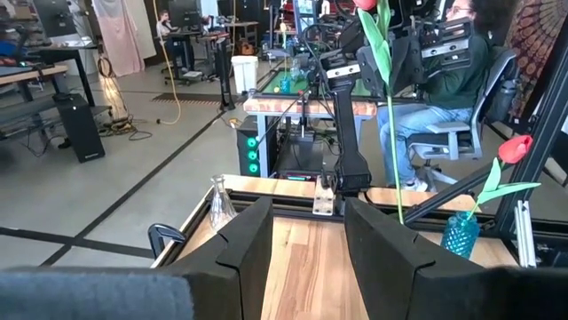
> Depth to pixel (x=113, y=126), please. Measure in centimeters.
372.0 cm
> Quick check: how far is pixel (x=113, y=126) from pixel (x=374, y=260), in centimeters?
432.0 cm
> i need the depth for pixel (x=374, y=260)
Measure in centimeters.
8.0 cm
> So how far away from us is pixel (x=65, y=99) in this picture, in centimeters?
292.2 cm
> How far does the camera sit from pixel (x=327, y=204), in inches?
30.0 in
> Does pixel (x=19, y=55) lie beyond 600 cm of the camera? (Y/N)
N
